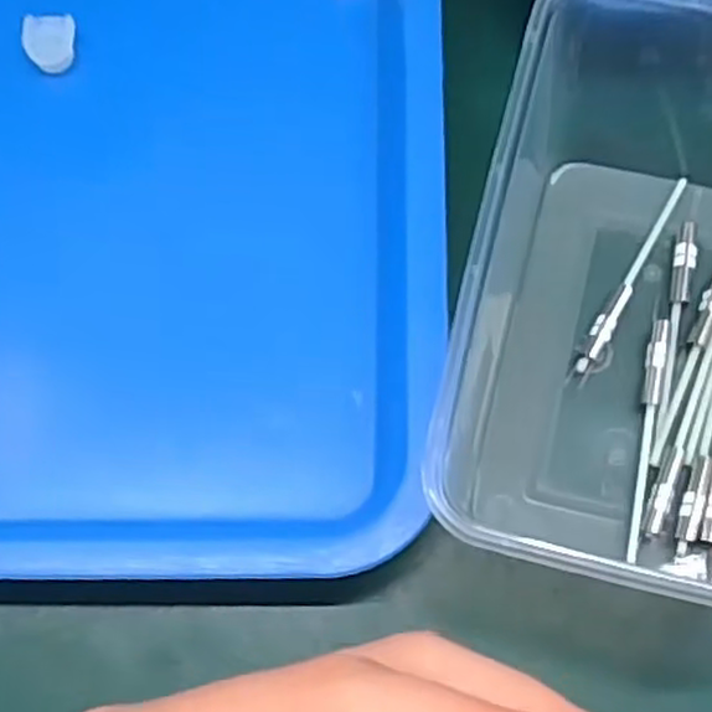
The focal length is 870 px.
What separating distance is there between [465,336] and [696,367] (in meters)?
0.074

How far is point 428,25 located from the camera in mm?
305

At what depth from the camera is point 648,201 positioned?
0.304 metres

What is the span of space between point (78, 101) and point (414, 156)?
14.4 centimetres

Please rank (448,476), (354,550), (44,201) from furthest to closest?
(44,201)
(448,476)
(354,550)

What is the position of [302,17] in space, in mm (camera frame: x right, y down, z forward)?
(-20, -124, 359)

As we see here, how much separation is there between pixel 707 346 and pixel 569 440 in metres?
0.054

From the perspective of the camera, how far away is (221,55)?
1.186 feet

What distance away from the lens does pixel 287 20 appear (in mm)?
360

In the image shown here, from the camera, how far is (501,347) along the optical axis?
28.6cm

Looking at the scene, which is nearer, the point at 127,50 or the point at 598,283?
the point at 598,283

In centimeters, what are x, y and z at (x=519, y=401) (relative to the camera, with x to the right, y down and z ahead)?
(5.3, 1.6, 27.9)

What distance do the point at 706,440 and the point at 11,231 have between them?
262 millimetres

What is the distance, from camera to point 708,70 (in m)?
0.346

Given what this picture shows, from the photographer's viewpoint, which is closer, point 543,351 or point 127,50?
point 543,351

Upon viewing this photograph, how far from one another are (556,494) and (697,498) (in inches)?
1.66

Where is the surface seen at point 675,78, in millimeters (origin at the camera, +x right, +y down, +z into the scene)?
(119, -100, 343)

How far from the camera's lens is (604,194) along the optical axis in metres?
0.307

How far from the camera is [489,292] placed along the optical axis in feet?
0.965

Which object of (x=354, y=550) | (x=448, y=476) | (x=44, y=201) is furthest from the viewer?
(x=44, y=201)

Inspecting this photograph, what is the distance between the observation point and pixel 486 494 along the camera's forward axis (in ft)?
0.874

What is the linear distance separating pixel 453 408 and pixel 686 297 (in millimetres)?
84

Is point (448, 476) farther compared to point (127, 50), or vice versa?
point (127, 50)
